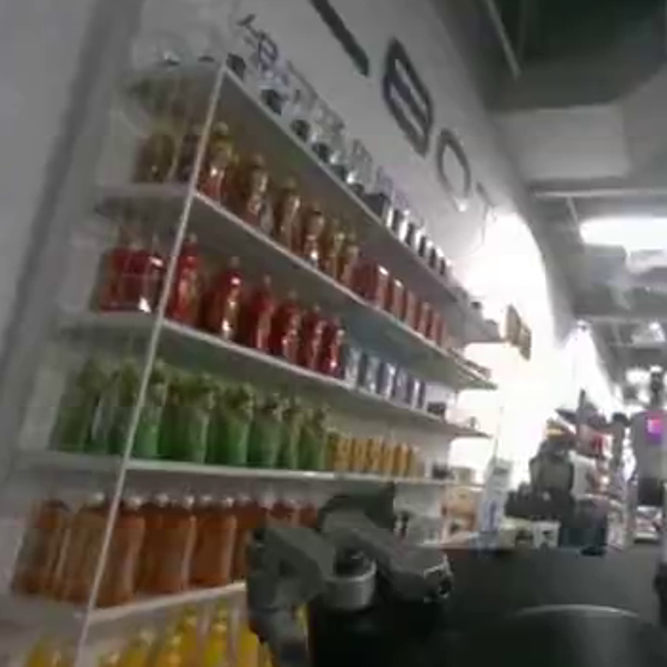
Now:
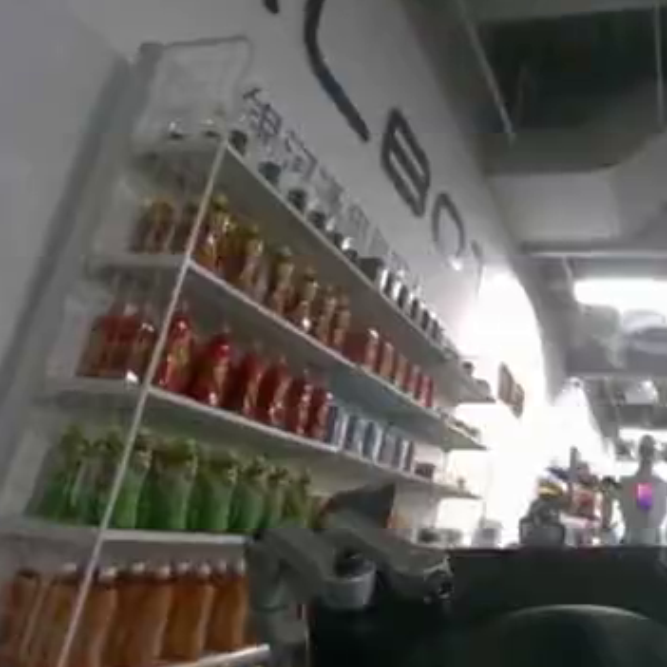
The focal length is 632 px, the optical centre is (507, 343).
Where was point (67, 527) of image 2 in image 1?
[91, 458]
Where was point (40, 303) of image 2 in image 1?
[47, 237]
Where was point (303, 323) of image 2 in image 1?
[312, 258]
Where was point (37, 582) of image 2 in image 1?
[65, 510]
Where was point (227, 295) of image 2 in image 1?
[234, 227]
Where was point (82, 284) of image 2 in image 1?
[87, 218]
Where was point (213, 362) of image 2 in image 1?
[224, 295]
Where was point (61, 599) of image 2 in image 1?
[91, 527]
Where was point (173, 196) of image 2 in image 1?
[173, 126]
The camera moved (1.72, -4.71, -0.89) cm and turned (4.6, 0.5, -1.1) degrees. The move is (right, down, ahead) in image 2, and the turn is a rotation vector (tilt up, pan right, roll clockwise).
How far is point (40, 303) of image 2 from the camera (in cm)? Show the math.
In image 1: (47, 237)
Lens distortion: too large to triangulate
Depth by eye ≈ 125.1 cm
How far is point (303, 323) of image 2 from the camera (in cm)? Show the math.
In image 1: (312, 258)
Lens distortion: small
Corrected for the turn = (312, 258) rotated by (-4.6, -0.5, 1.1) degrees = (309, 305)
Shift in y = 305 − 323 = -18 px
Pixels from centre = 305 − 343 = -38 px
Depth = (focal length × move down − pixels from centre × move ahead) ÷ shift = (632 × (-4.71) − (-38) × (-0.89)) ÷ (-18) = (-2976.72 − 33.82) ÷ (-18) = -3010.54 ÷ (-18) = 167.3 cm
